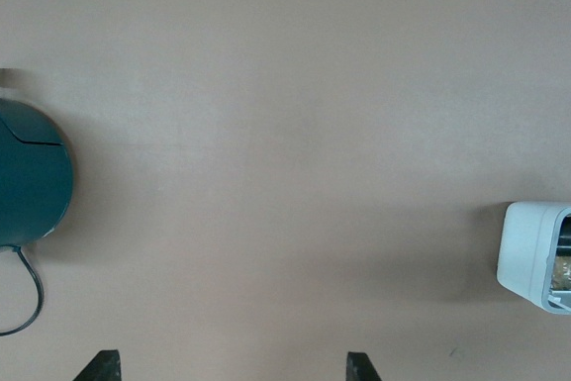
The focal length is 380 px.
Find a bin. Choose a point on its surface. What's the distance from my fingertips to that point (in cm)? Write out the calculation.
Where the fingertips would meet: pixel (233, 376), depth ≈ 16.4 cm
Bin: pixel (531, 253), depth ≈ 54.4 cm
Forward = object depth - fingertip depth = 54.4 - 16.4 = 38.0 cm
Right of the fingertips ≈ 40.4 cm
Down from the fingertips ≈ -3.1 cm
Total distance = sqrt(forward^2 + right^2 + down^2) = sqrt(38.0^2 + 40.4^2 + (-3.1)^2) = 55.5 cm
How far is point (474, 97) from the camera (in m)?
0.586
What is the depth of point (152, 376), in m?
0.674
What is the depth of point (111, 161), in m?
0.612
